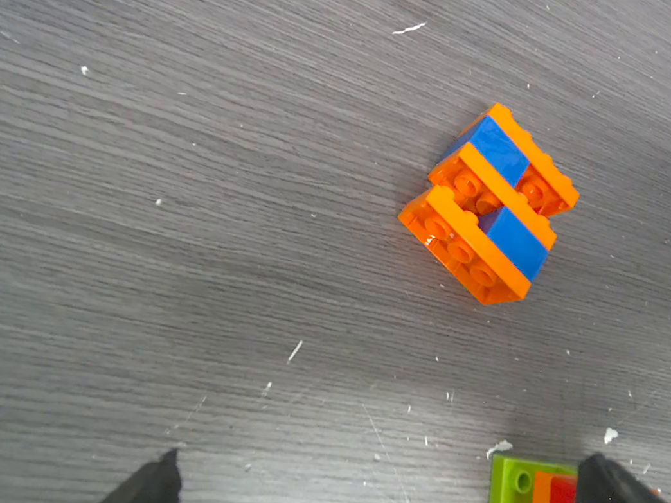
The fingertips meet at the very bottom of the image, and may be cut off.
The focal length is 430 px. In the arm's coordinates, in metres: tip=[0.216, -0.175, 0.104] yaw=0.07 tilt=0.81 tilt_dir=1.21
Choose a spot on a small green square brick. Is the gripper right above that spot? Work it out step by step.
Small green square brick: pixel (511, 484)
Where the gripper would land: (278, 431)
Gap right in the image ≈ 0.107 m
Gap up in the image ≈ -0.026 m
Image right, in the arm's axes = (cos(yaw), sin(yaw)) = (cos(0.07), sin(0.07)) = (0.998, 0.070)
Image up, in the arm's axes = (-sin(yaw), cos(yaw)) = (-0.070, 0.998)
Move = gap right × image right + gap up × image up = 0.107 × (0.998, 0.070) + (-0.026) × (-0.070, 0.998) = (0.109, -0.018) m
Goal = tip + move = (0.216, -0.175) + (0.109, -0.018) = (0.325, -0.193) m
Length of the move = √(0.109² + (-0.018)²) = 0.110 m
Lined up (within 0.02 m)? 0.110 ≥ 0.02, so no
